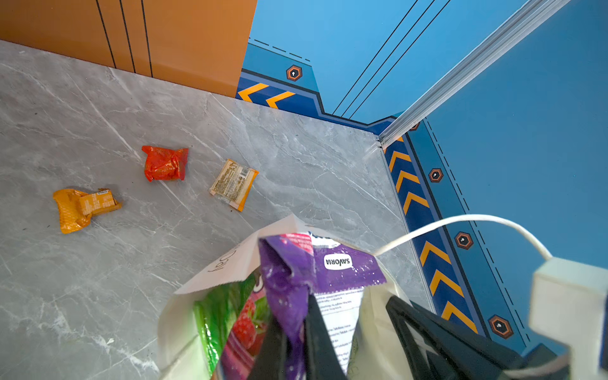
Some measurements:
**To crop this photo so the tan packet @ [234, 184] stays in but the orange packet @ [79, 206] is cut off, which side should I trim from, left or right?**
left

**From the camera's view, which of left or right makes the statement 'the tan packet @ [234, 184] lies to the ___ of the orange packet @ [79, 206]' true?**
right

